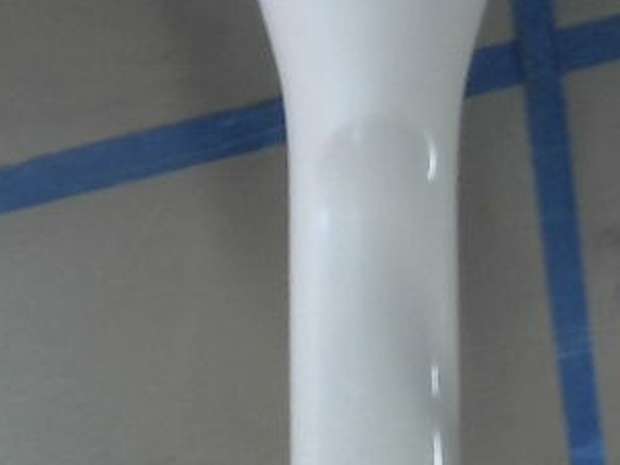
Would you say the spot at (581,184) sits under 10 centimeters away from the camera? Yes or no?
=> no
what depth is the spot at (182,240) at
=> About 21.6 centimeters.
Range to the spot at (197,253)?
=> I'd say 21.7 centimeters.
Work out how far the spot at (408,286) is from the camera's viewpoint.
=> 12.4 centimeters or so.
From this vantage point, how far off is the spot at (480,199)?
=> That's 23.0 centimeters.
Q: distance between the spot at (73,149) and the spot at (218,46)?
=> It's about 3.8 centimeters.
